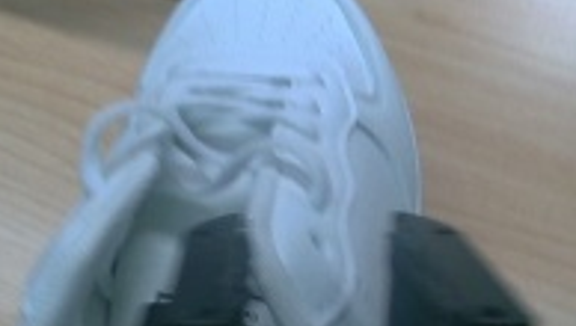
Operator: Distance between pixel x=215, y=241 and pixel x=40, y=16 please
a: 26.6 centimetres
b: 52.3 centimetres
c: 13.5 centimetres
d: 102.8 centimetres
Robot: a: 26.6 centimetres
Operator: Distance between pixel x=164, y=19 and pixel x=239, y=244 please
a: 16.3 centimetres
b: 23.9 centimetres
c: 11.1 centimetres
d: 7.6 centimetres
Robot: b: 23.9 centimetres
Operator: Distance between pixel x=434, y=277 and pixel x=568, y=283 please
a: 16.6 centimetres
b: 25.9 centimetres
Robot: a: 16.6 centimetres
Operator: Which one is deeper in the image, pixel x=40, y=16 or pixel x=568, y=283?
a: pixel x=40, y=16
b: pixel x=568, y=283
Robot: a: pixel x=40, y=16
